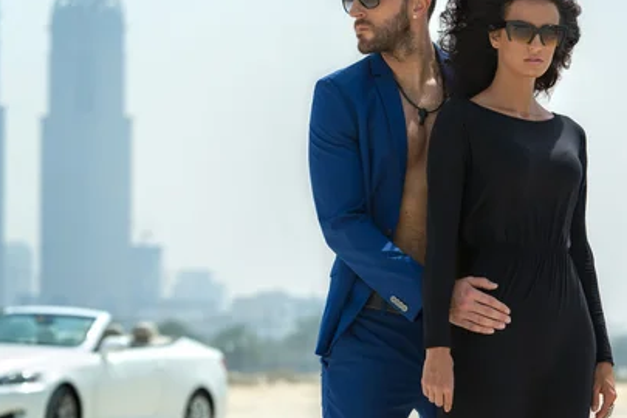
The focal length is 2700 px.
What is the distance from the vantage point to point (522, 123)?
6.54 meters

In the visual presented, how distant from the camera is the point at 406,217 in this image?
6.96 metres

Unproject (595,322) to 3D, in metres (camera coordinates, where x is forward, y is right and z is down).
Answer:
(6.73, 0.70, 0.28)

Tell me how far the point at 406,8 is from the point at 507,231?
1.05m

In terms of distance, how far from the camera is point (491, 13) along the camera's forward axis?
6.73 meters

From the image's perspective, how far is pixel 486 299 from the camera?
6263 mm

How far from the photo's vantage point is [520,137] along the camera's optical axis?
6463mm

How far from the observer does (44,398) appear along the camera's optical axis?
23378 mm

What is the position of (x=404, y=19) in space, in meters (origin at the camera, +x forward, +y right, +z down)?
(7.25, 0.25, -0.51)

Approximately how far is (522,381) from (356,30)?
4.65ft

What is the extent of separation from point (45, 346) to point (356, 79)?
18.2 meters

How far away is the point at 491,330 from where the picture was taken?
20.6 feet

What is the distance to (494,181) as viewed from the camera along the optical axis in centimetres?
639

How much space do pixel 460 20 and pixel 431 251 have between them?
772mm

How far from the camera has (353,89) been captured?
7.11m

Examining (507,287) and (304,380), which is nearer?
(507,287)

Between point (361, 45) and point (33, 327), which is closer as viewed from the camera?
point (361, 45)

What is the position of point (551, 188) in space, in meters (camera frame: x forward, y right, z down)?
(6.45, 0.57, -0.05)

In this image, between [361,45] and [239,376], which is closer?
[361,45]

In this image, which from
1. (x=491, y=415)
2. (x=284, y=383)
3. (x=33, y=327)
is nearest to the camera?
(x=491, y=415)

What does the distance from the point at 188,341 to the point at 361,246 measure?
66.5ft

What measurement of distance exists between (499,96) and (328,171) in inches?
22.1

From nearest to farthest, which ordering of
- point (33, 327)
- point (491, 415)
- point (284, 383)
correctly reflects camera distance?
point (491, 415), point (33, 327), point (284, 383)
